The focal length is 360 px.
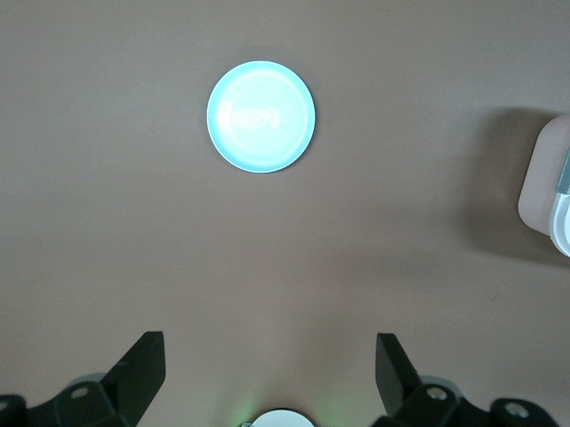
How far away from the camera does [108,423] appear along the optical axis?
0.278ft

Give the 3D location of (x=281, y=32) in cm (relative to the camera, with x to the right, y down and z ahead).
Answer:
(-0.5, -30.4, 60.3)

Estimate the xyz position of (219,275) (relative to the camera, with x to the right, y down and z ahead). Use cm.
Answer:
(-12.4, 11.7, 68.3)

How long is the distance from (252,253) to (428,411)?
585 mm

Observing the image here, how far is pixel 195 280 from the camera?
688mm

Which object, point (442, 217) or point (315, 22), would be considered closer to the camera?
point (315, 22)

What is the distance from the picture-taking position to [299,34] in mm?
601

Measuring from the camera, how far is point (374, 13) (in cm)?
58.7

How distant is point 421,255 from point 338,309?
0.18 meters

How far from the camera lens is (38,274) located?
709 mm

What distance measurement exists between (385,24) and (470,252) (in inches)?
16.58

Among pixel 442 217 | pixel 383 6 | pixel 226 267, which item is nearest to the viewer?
pixel 383 6

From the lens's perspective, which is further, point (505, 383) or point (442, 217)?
point (505, 383)

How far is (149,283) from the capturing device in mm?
696

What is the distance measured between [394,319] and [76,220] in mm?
630

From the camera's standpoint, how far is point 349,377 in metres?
0.70

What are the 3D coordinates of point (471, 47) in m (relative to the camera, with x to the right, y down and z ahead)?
(0.307, -0.274, 0.586)

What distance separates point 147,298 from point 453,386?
0.62m

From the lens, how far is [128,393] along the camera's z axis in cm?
11.9

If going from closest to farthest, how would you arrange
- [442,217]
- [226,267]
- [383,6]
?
[383,6] < [442,217] < [226,267]

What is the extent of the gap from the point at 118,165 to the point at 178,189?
119 millimetres

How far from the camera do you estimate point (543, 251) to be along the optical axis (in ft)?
2.08
